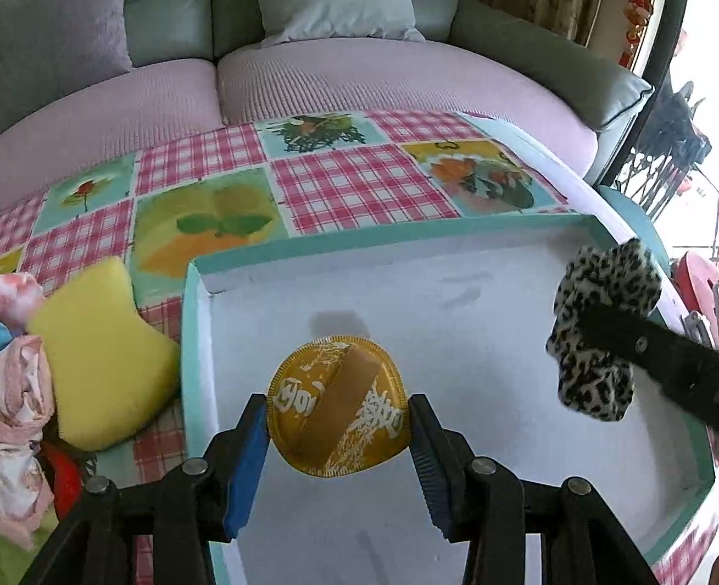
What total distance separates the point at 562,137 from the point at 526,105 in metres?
0.116

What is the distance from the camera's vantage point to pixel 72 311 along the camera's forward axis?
0.436 feet

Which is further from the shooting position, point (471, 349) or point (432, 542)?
point (471, 349)

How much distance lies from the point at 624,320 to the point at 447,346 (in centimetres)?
9.4

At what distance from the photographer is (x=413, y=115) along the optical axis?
35.8cm

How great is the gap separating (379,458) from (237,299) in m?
0.120

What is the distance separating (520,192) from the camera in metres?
0.279

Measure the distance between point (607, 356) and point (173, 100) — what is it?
57.1 centimetres

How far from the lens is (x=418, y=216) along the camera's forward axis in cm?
24.5

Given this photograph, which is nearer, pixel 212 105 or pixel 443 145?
pixel 443 145

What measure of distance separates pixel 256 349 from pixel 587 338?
0.160 meters

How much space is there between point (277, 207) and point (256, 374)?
0.431 feet

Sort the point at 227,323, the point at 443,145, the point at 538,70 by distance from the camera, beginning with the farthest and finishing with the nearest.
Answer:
the point at 538,70 > the point at 443,145 > the point at 227,323

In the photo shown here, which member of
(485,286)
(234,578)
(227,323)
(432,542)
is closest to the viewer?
(234,578)

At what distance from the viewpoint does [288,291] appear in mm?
186

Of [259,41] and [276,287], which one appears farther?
[259,41]

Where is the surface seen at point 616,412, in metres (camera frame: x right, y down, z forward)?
(0.112, 0.048, 0.107)

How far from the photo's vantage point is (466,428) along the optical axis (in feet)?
0.492

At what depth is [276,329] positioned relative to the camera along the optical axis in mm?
172

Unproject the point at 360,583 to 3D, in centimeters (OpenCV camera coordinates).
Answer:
(0.3, 12.3, 10.4)

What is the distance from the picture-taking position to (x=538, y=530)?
0.062m

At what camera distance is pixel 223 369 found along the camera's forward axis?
15.6 cm

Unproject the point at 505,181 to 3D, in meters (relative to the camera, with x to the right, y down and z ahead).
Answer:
(0.139, -0.106, 0.287)
